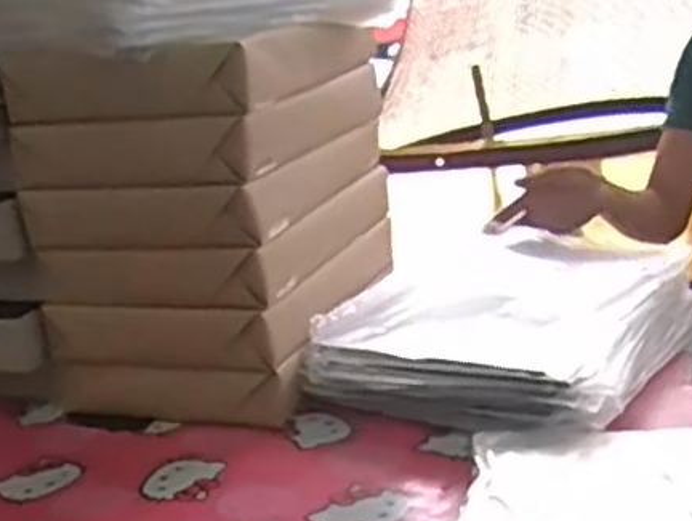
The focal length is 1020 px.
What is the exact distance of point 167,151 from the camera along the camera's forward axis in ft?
3.137

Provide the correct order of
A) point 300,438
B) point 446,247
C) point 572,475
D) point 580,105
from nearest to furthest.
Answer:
point 572,475 < point 300,438 < point 446,247 < point 580,105

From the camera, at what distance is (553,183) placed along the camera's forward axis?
1.359 m

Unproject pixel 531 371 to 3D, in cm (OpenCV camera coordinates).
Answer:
(16.9, 10.2, 94.6)

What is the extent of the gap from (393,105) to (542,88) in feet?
0.932

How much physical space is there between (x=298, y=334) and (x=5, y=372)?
33.7 centimetres

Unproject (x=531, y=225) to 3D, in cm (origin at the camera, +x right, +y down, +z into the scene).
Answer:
(23.8, -4.4, 135.3)

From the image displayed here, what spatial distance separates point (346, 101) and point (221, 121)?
260 mm

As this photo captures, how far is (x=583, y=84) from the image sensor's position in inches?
77.81

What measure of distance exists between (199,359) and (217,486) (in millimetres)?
162

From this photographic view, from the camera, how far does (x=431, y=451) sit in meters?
0.931

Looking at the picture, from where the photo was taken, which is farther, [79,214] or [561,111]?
[561,111]

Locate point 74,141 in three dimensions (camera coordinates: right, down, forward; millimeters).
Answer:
(-264, -115, 991)

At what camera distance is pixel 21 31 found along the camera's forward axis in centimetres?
98.0

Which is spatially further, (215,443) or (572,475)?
(215,443)

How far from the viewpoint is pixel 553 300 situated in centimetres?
111.3

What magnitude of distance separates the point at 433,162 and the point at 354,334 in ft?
3.182

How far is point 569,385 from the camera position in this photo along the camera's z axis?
916 mm

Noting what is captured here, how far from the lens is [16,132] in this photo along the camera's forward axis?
1006 mm

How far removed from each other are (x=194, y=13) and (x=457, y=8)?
1131 millimetres

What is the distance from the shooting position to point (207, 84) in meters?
0.923

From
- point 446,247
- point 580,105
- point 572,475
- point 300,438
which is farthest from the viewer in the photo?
point 580,105
